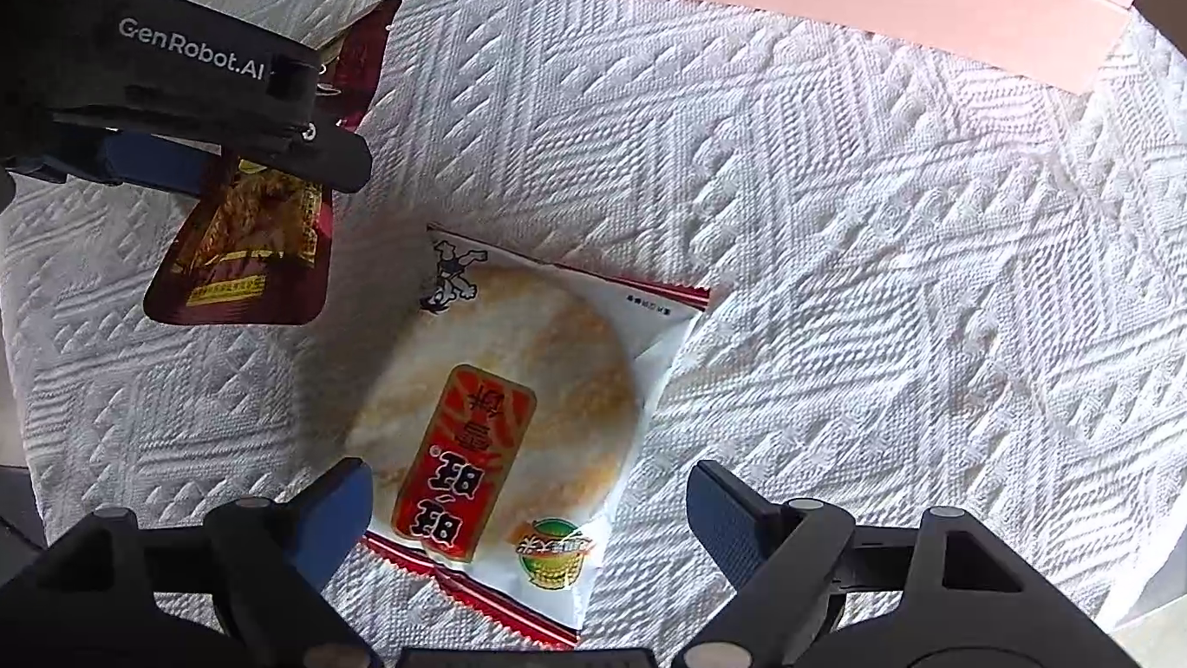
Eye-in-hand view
The true width of the rice cracker packet near (506, 414) is 79 mm.
Taking depth into account, the rice cracker packet near (506, 414) and the white quilted cloth near (959, 265) are 147 mm apart.
